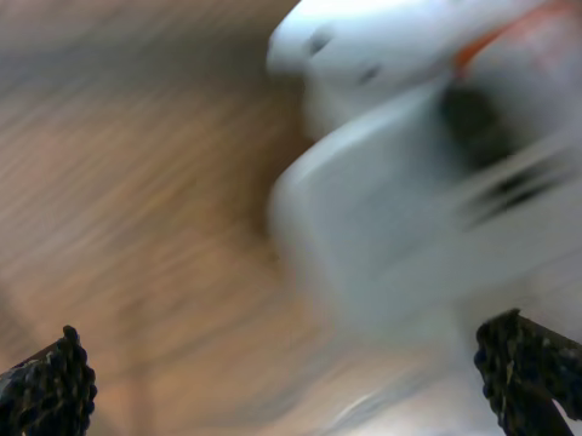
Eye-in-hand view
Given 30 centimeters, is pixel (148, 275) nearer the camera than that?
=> Yep.
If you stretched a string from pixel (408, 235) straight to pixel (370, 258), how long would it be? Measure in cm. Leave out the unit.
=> 0.9
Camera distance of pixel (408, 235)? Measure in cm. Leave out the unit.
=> 7.8
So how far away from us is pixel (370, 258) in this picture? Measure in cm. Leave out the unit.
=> 8.1
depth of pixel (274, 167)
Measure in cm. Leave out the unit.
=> 15.7
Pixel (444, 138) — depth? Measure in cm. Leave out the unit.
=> 7.6
